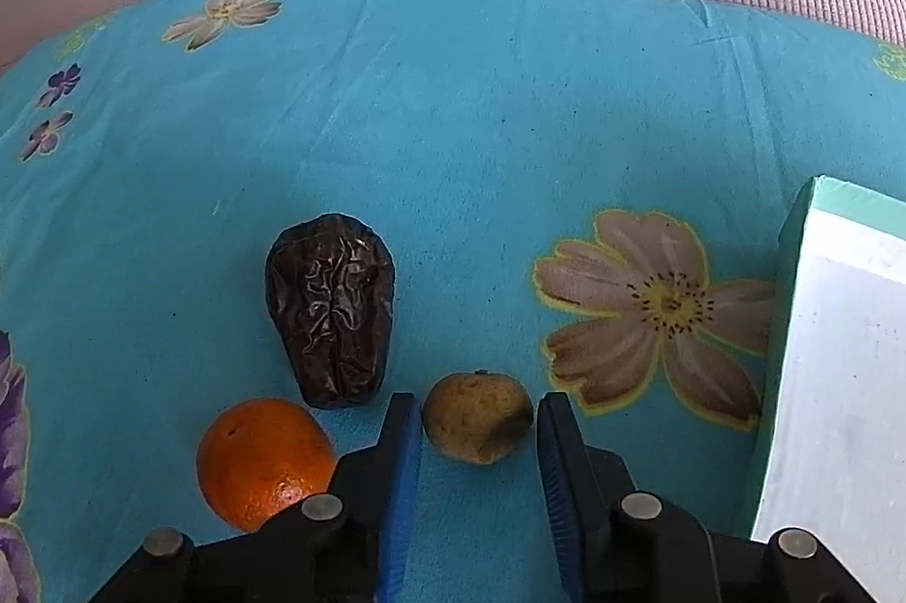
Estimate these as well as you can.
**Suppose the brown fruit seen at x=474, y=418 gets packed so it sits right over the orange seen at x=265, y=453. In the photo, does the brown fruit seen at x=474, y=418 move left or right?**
left

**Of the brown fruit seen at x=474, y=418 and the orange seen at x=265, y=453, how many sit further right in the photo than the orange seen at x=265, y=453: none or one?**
one

